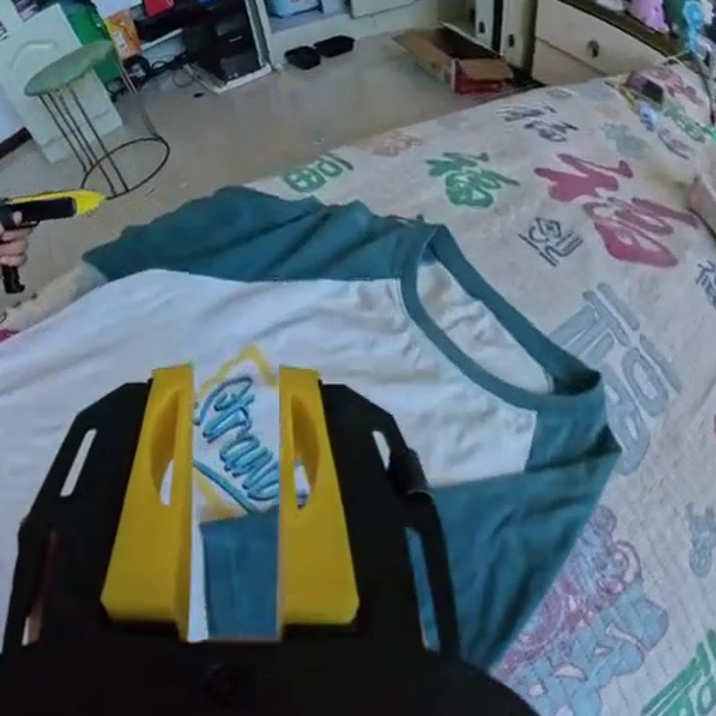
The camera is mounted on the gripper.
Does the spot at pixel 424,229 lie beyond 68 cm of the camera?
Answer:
No.
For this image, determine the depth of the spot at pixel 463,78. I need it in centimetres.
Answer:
138.6 cm.
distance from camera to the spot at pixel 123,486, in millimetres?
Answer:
67 mm.
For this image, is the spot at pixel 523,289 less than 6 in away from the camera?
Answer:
No.
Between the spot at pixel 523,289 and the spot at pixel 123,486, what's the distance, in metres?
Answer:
0.394 m.
